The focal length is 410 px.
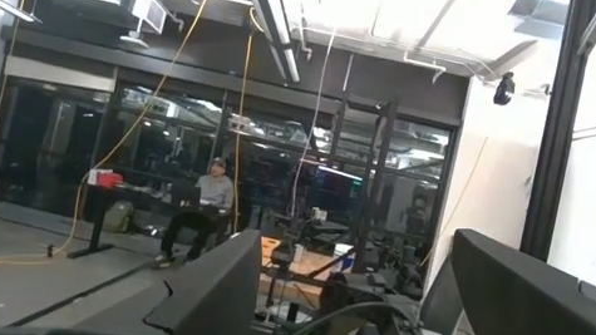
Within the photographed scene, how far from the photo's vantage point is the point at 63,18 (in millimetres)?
5081

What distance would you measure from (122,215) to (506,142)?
4.45 m

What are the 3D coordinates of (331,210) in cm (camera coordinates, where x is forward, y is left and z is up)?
(338.8, -28.8, -35.7)

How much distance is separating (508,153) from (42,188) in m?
5.41

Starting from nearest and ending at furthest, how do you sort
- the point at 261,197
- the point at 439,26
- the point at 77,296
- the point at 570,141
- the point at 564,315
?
the point at 564,315 → the point at 570,141 → the point at 77,296 → the point at 439,26 → the point at 261,197

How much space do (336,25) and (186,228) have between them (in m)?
2.66

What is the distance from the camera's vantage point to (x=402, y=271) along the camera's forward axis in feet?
7.66

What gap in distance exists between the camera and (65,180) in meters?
4.91

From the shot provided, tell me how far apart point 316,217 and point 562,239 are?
8.074 ft

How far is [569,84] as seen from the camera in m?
0.65

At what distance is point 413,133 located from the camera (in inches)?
188.05

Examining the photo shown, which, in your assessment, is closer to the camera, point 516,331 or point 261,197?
point 516,331

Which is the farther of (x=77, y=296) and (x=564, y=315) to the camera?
(x=77, y=296)

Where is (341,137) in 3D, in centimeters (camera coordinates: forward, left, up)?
(474.7, -52.0, 35.1)

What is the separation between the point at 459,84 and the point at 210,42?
3.04 m

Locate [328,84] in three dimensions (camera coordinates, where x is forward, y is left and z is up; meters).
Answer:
(4.848, -0.366, 0.983)

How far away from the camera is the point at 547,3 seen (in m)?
2.52

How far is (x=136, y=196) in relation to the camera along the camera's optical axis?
4357 mm

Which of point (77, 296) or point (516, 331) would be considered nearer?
point (516, 331)

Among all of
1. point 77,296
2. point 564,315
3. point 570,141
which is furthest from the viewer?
point 77,296

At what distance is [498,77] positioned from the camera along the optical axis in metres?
4.49

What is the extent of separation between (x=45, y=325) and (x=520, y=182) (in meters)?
4.54

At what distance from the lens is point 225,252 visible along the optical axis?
0.291 ft
